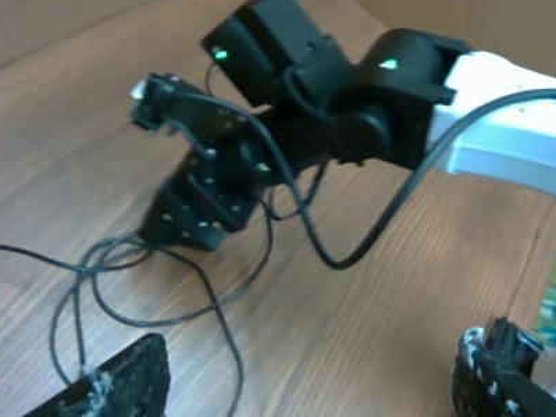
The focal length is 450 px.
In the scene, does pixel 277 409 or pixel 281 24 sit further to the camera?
pixel 277 409

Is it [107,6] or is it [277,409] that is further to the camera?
[107,6]

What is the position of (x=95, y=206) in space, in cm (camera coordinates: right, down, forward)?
(-22.0, -0.3, 56.9)

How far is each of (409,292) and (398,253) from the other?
5.9cm

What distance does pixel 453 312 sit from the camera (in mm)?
631

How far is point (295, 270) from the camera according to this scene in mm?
599

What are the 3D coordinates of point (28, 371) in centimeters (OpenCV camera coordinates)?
(-24.6, 16.2, 47.1)

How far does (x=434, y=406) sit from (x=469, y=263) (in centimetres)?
22.8

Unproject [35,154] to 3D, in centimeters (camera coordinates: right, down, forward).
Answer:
(-29.6, -6.6, 58.0)

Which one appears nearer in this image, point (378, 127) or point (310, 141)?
point (378, 127)

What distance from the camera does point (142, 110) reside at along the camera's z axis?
0.347 metres

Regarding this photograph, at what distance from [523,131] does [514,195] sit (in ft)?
2.020

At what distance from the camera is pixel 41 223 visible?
0.544m

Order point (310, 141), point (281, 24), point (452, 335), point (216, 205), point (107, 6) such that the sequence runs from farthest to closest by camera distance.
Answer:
1. point (107, 6)
2. point (452, 335)
3. point (216, 205)
4. point (310, 141)
5. point (281, 24)

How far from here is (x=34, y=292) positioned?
507mm

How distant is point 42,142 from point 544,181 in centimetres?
56.7

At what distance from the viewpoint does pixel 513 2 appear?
73.5 cm

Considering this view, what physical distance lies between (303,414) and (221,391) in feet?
0.321

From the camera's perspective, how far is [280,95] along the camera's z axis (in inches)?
12.24

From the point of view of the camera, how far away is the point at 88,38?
685 millimetres

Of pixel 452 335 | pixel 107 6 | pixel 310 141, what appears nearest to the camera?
pixel 310 141

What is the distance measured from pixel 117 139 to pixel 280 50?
39.5 cm

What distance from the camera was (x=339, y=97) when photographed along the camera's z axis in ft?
0.916
